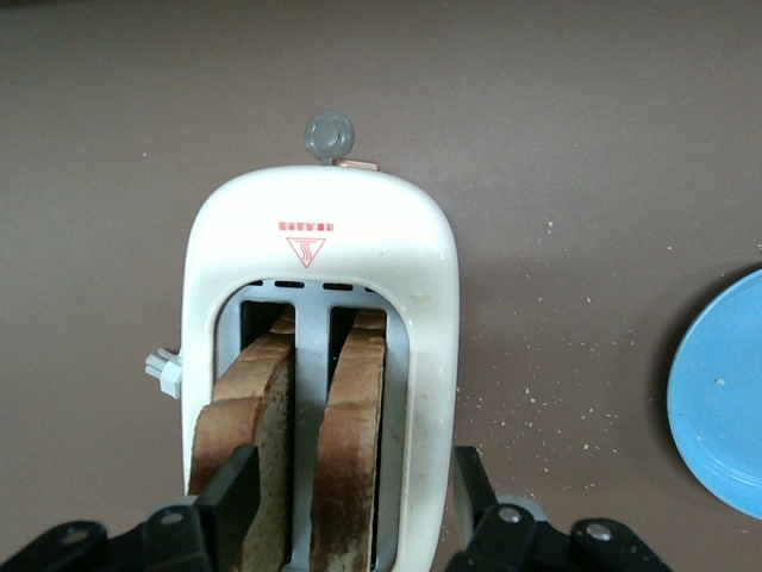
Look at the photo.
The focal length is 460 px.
the toaster at pixel (422, 310) position wrt fingertips = Right by 0.03 m, up by 0.05 m and forward by 0.04 m
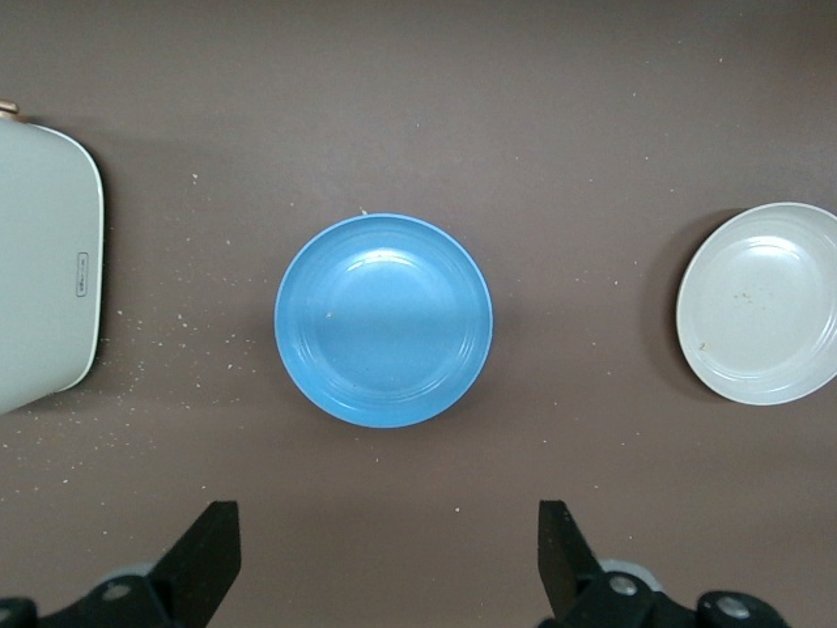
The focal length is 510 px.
the blue plate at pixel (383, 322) position wrt fingertips = Left by 0.03 m, up by 0.03 m and forward by 0.32 m
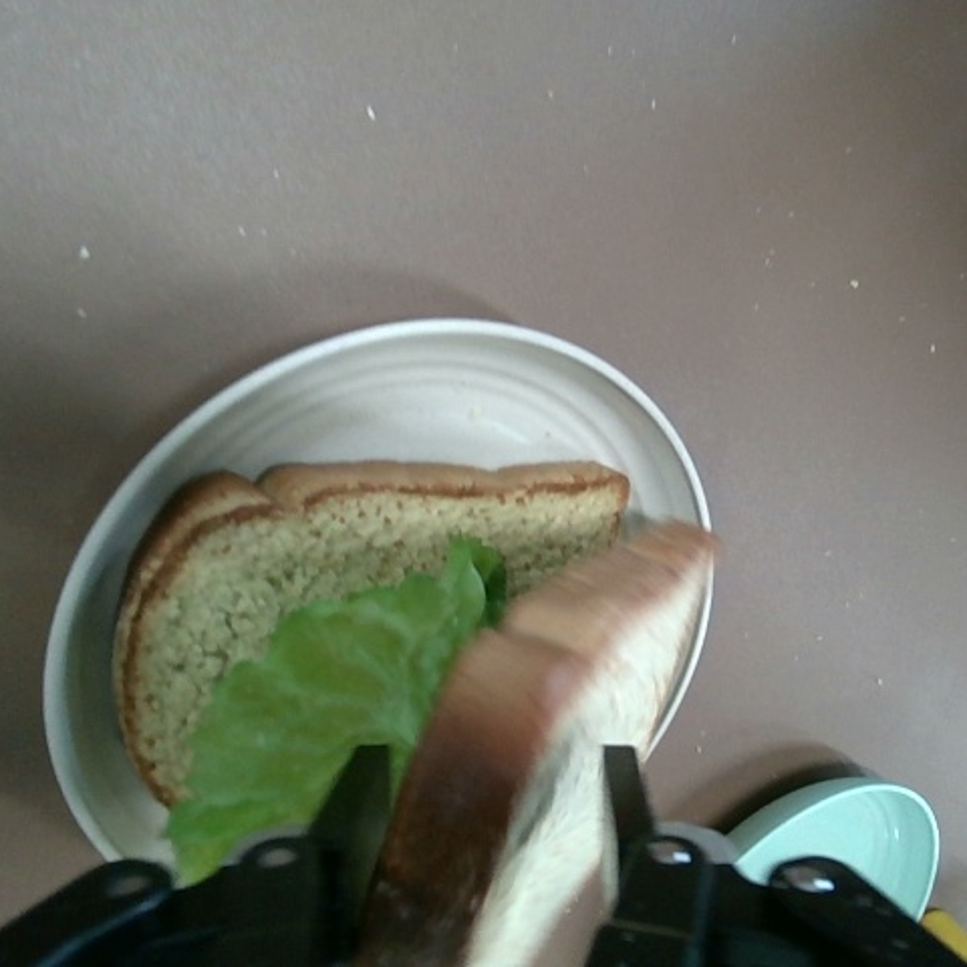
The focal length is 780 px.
the beige plate at pixel (399, 393) position wrt fingertips = Left by 0.03 m, up by 0.08 m and forward by 0.06 m
